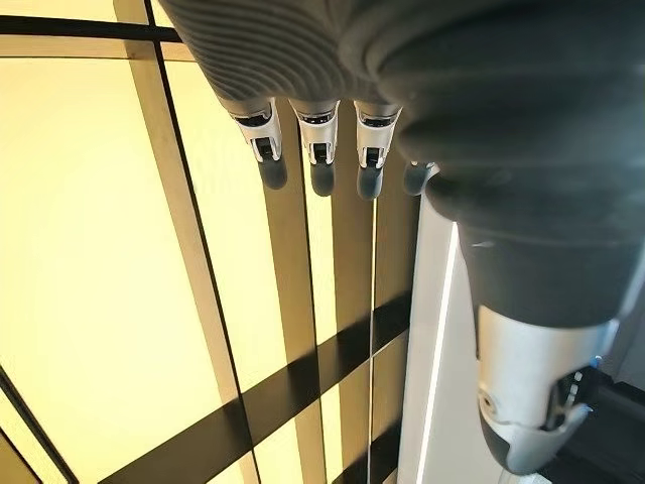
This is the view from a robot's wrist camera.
[request] Which would the camera see as farther away: pixel column 490, row 39 or pixel column 296, row 76? Reply in plain English.
[reply] I think pixel column 296, row 76.
[request] From this vantage point, how far off is pixel column 480, row 258? Reply in plain English.
[reply] Estimated at 6.6 centimetres.
[request] What's the depth of pixel column 559, row 61 in this frame? Reply in plain English.
[reply] That's 4.6 centimetres.
[request] pixel column 378, row 156 or pixel column 561, row 360 nearer to camera
Reply in plain English.
[reply] Pixel column 561, row 360 is the nearer one.
[request] Along the viewing direction, how far away is pixel column 568, row 373? Reply in plain English.
[reply] It's about 6.8 centimetres away.
